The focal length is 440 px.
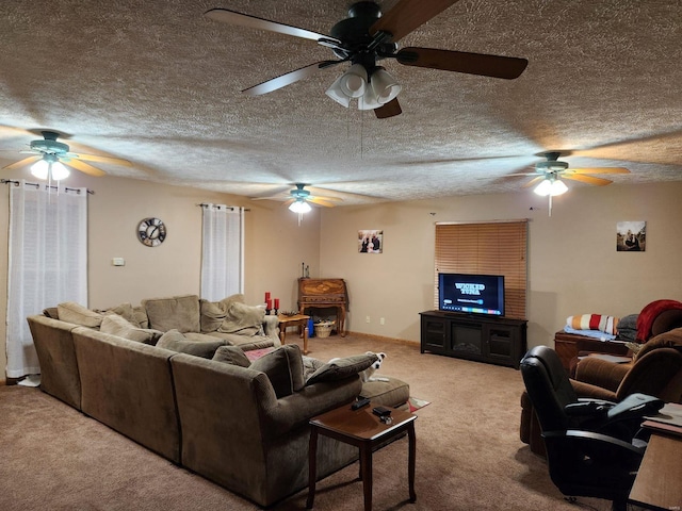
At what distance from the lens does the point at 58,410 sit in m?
4.07

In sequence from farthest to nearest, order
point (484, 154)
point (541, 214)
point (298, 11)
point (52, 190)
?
point (541, 214)
point (52, 190)
point (484, 154)
point (298, 11)

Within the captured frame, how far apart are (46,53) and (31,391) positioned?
12.6 feet

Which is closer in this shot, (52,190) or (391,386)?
(391,386)

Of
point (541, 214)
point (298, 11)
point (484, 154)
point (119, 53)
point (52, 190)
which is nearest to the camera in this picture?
point (298, 11)

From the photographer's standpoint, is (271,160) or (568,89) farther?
(271,160)

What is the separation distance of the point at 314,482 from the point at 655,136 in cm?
355

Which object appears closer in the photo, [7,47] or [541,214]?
[7,47]

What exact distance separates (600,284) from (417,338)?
9.20 ft

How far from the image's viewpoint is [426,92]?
2664mm

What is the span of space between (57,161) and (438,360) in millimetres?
5072

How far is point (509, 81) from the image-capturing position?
2473mm

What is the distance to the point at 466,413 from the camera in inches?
165

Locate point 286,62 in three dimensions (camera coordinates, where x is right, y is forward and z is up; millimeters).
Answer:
(-282, 2258, 993)

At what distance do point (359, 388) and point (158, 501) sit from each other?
141 cm

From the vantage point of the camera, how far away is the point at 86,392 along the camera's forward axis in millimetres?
3875

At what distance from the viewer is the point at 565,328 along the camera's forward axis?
5645 millimetres

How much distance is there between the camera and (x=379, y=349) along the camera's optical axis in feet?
22.4

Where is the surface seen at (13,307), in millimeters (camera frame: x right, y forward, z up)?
(-3538, 4750, -558)

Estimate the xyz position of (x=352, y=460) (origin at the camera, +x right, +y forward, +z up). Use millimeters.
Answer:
(79, 3109, -1450)

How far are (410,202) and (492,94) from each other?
15.3 ft

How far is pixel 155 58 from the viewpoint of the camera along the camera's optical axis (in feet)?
7.32

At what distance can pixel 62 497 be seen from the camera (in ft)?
8.73
